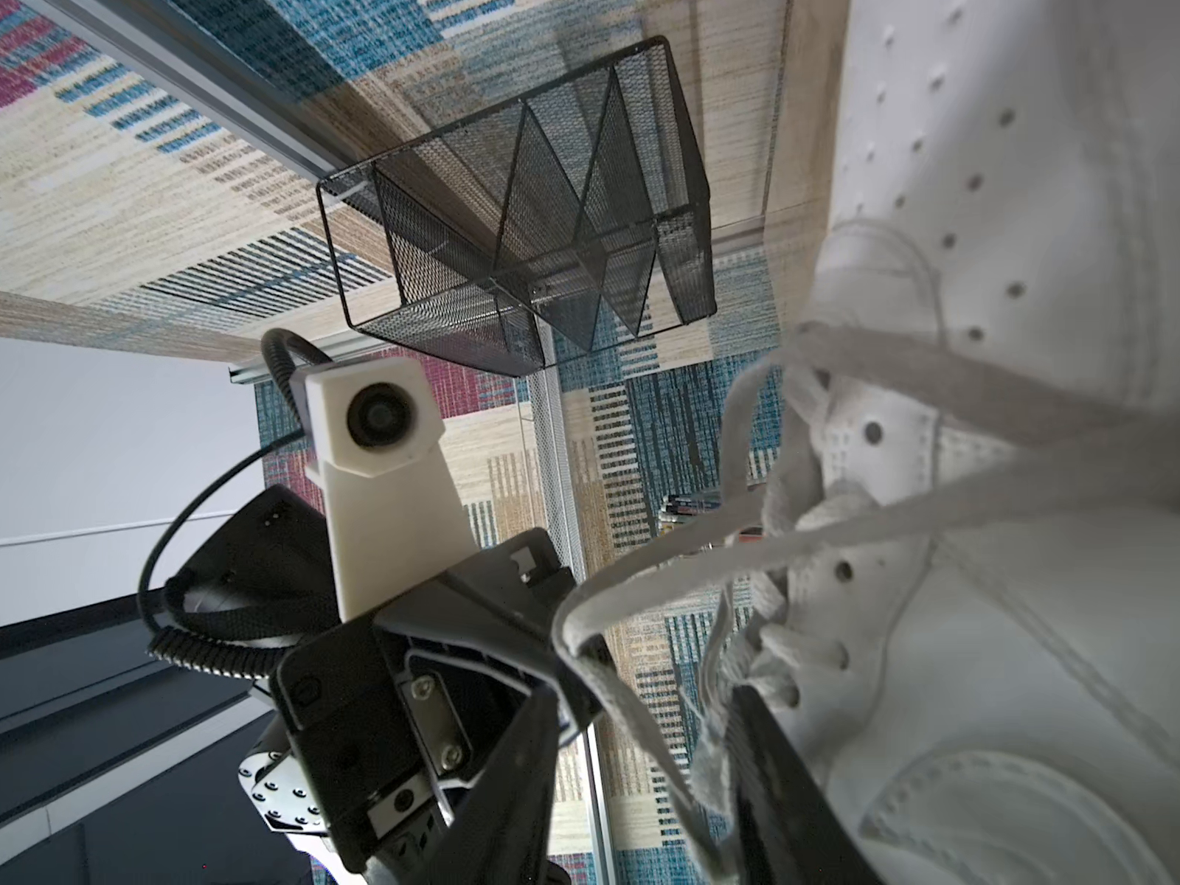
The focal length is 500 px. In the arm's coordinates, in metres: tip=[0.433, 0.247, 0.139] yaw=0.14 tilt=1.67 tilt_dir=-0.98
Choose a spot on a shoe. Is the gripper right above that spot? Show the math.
Shoe: at (1060, 176)
Going straight down, the gripper lands at: (865, 708)
Gap right in the picture ≈ -0.065 m (measured in the arm's xy plane; from this camera angle, the point appears right of the landing spot)
Gap up in the picture ≈ -0.038 m (measured in the arm's xy plane; from this camera angle, the point appears above the landing spot)
Picture right, in the arm's axes = (cos(yaw), sin(yaw)) = (cos(0.14), sin(0.14)) = (0.990, 0.140)
Picture up, in the arm's axes = (-sin(yaw), cos(yaw)) = (-0.140, 0.990)
Move = gap right * picture right + gap up * picture up = -0.065 * (0.990, 0.140) + (-0.038) * (-0.140, 0.990) = (-0.059, -0.047) m
New position = tip + move = (0.433, 0.247) + (-0.059, -0.047) = (0.374, 0.200) m
Distance to move = sqrt((-0.059)^2 + (-0.047)^2) = 0.075 m
Lined up (within 0.02 m)? 0.075 >= 0.02, so no
